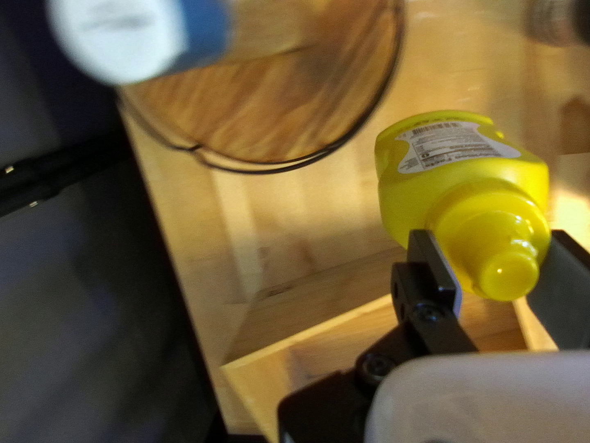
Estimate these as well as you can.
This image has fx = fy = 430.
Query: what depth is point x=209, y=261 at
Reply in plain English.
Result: The range from the camera to point x=209, y=261 is 18.5 inches.
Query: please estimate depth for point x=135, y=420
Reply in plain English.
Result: In this image, the depth of point x=135, y=420 is roughly 24.3 inches.
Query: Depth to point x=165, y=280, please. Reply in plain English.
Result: From the viewpoint of this photo, point x=165, y=280 is 28.3 inches away.
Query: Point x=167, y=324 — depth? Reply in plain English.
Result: The camera depth at point x=167, y=324 is 28.0 inches.
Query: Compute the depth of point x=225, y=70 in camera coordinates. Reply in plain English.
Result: In this image, the depth of point x=225, y=70 is roughly 14.0 inches.
